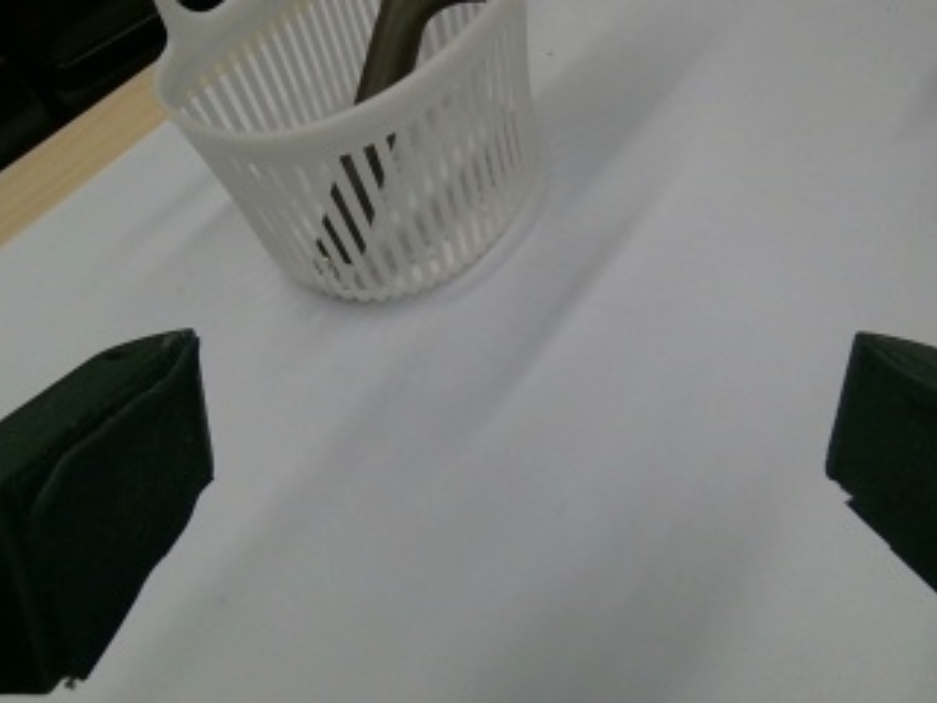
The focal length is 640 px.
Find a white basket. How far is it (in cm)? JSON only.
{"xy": [262, 65], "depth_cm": 23.4}
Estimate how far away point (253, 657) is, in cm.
18.4
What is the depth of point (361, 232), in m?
0.216
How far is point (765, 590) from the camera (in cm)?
17.5
